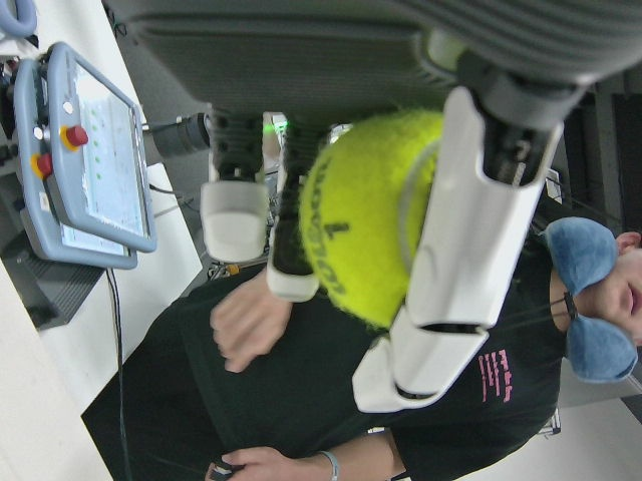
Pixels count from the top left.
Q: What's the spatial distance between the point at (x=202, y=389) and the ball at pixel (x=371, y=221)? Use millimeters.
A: about 733 mm
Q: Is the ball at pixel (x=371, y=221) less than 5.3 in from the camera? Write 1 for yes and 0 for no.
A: 1
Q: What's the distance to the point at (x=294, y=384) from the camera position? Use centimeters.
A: about 75.2 cm
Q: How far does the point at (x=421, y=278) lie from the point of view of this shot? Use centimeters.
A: about 8.8 cm
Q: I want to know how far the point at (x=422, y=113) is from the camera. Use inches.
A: about 4.0 in
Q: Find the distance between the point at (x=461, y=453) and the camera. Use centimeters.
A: about 82.3 cm
